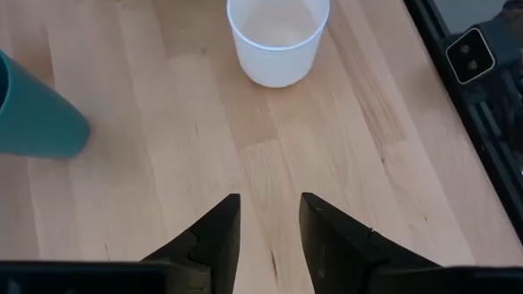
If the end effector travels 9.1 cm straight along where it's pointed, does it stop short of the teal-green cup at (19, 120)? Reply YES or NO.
YES
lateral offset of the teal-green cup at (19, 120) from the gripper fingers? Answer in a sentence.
Lining my fingers up with the teal-green cup at (19, 120) takes a sideways move of 7.3 in left.
